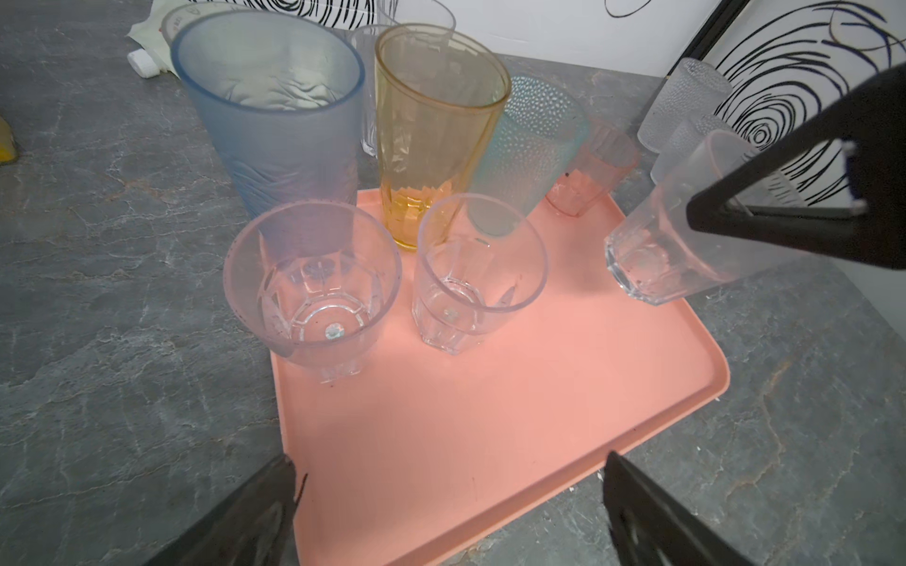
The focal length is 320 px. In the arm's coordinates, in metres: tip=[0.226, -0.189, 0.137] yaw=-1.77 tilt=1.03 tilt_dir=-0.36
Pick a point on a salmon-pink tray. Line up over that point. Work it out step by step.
Salmon-pink tray: at (432, 445)
Going straight down, the gripper lands at: (393, 484)
Offset right in the picture ≈ 0.024 m
Offset up in the picture ≈ 0.022 m
Picture right, in the arm's axes = (cos(yaw), sin(yaw)) = (cos(-1.77), sin(-1.77)) = (-0.198, -0.980)
Picture up, in the arm's axes = (-sin(yaw), cos(yaw)) = (0.980, -0.198)
Move = offset right × picture right + offset up × picture up = 0.024 × (-0.198, -0.980) + 0.022 × (0.980, -0.198) = (0.017, -0.028) m
New position = tip + move = (0.226, -0.189) + (0.017, -0.028) = (0.243, -0.217) m
Distance to move = √(0.017² + (-0.028)²) = 0.033 m
Lined up before the move (within 0.02 m)? 0.033 ≥ 0.02, so no
